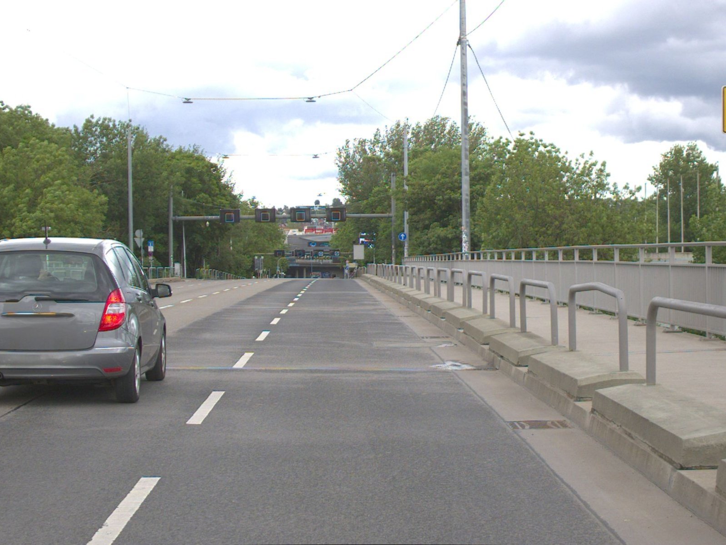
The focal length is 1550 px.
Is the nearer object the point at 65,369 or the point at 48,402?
the point at 65,369

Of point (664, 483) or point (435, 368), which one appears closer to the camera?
point (664, 483)

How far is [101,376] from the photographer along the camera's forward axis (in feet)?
44.4

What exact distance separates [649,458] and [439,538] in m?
2.93

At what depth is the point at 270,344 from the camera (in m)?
23.2

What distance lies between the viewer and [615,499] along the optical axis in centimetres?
937

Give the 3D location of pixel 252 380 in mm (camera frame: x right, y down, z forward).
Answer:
(-1213, 1178, 17082)

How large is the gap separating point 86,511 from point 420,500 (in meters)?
1.97

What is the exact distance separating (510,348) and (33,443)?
9339mm

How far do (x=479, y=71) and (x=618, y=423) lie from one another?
53008 mm

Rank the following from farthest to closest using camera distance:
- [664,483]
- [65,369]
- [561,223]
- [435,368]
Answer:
[561,223]
[435,368]
[65,369]
[664,483]

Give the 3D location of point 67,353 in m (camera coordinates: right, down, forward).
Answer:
(-2.58, 0.70, 13.55)

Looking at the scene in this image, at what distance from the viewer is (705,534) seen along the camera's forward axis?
8177 mm

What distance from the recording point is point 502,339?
70.4 feet

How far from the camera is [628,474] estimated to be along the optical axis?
33.7 ft

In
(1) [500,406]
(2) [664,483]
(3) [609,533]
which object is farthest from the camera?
(1) [500,406]

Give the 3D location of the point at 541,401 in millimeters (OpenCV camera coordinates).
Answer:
(1716, 1227, 14939)

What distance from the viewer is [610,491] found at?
9576 millimetres

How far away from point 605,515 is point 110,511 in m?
2.78

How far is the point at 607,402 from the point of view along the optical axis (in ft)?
43.1

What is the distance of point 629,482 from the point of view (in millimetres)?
9852

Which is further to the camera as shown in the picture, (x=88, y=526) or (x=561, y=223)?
(x=561, y=223)

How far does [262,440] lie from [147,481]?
2134mm
